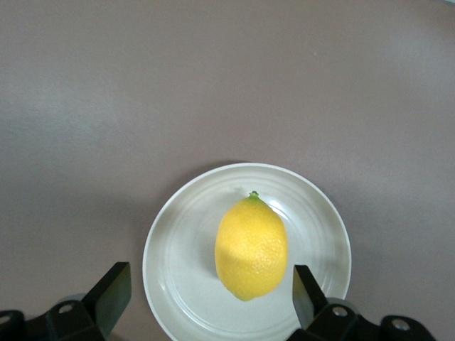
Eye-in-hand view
From the TCP, which is closer: the plate at x=192, y=305 or the lemon at x=252, y=239?
the lemon

